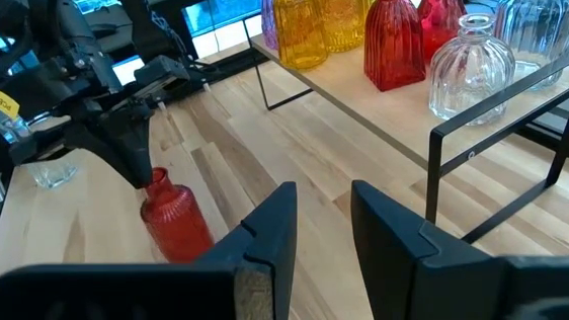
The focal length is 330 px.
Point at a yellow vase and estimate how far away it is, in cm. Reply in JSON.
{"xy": [302, 46], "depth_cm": 40.9}
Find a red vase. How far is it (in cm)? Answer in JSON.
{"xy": [394, 62], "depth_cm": 33.6}
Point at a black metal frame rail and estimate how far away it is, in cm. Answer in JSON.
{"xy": [567, 61], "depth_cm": 27.0}
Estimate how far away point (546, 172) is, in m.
0.41
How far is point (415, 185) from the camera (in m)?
0.43
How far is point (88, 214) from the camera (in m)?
0.51
